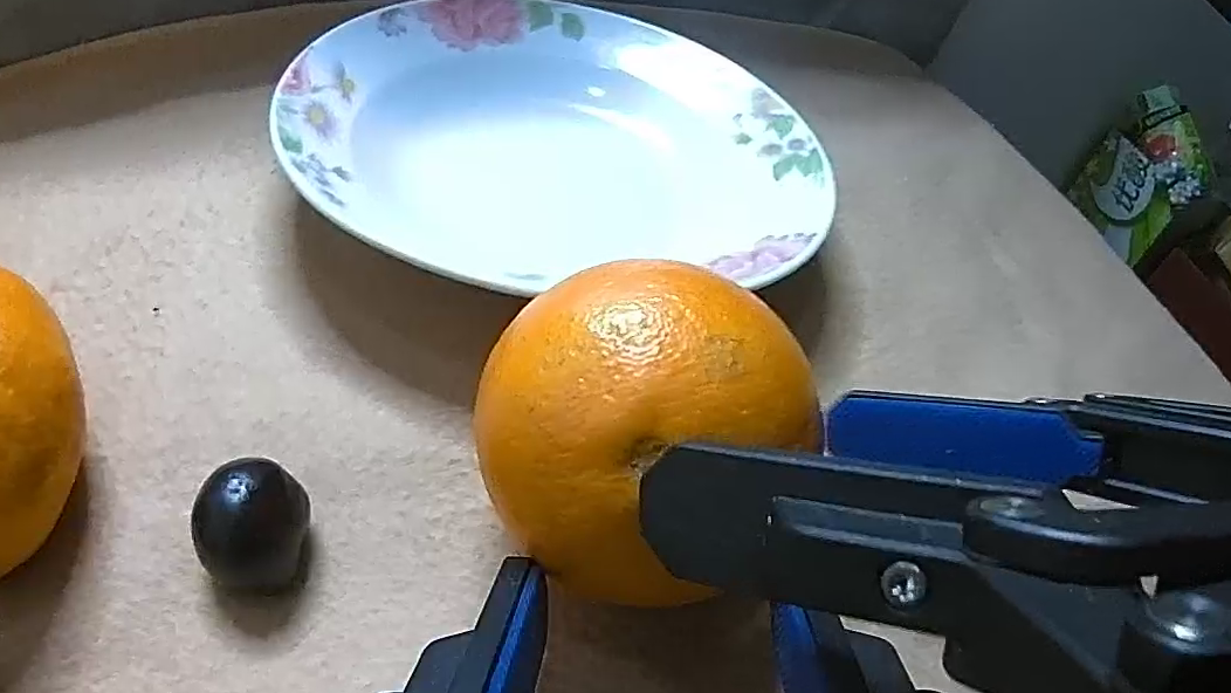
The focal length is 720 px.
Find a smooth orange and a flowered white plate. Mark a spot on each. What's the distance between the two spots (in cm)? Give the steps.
Smooth orange: at (638, 356), depth ≈ 10.4 cm
Flowered white plate: at (508, 144), depth ≈ 23.1 cm
Offset across the image ≈ 9.2 cm
Depth offset = 23.1 - 10.4 = 12.7 cm
Distance = sqrt(offset across the image^2 + depth offset^2) = sqrt(9.2^2 + 12.7^2) = 15.7 cm
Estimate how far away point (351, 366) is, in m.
0.165
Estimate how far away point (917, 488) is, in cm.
7.4
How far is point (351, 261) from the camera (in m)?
0.186
